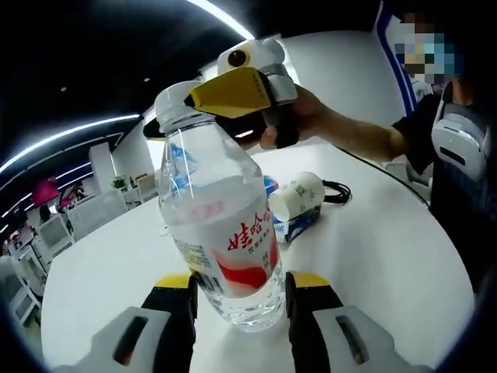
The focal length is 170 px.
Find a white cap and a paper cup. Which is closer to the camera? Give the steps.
White cap: at (172, 109), depth ≈ 6.8 cm
Paper cup: at (303, 194), depth ≈ 25.6 cm
Comparison: 6.8 < 25.6
Closer to the camera: white cap
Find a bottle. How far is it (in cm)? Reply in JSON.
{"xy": [213, 197], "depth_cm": 6.8}
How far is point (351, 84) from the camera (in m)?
1.515
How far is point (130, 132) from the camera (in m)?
4.307
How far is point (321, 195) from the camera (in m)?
0.268
